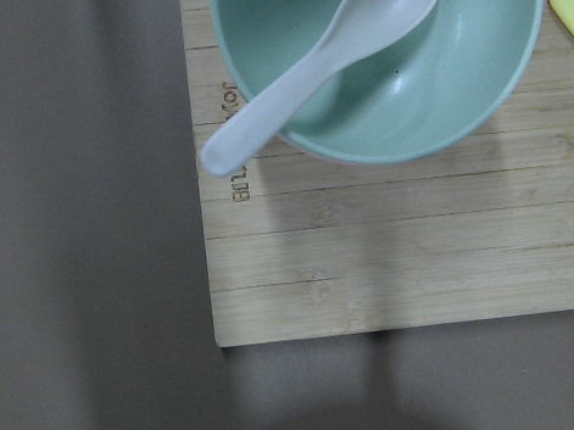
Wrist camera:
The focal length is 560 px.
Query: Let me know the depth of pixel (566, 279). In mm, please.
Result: 329 mm
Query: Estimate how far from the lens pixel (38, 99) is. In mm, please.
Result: 346 mm
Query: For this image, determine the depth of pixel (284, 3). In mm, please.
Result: 262 mm
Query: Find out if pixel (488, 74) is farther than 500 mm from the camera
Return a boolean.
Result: false
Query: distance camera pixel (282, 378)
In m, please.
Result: 0.34 m
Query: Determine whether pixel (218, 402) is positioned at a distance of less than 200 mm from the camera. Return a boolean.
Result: false
